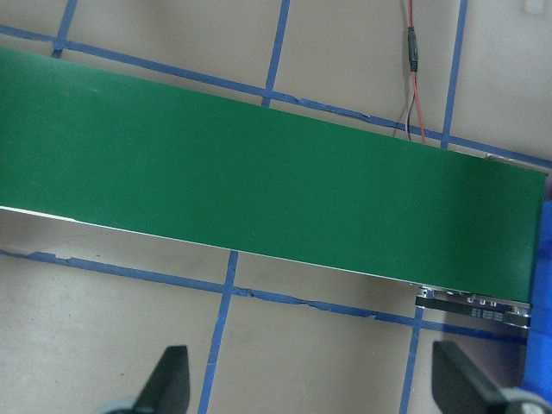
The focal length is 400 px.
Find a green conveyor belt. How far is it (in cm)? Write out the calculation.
Position in the image: (104, 148)
Endpoints: (248, 251), (277, 111)
Size in pixels = sqrt((277 - 248)^2 + (251 - 111)^2) = 143 px
True size: about 14.6 cm
Distance = focal length * true size / size in pixels = 400 * 14.6 / 143 = 40.8 cm
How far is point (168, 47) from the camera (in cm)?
47.2
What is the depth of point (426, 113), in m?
0.515
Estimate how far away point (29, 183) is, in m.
0.373
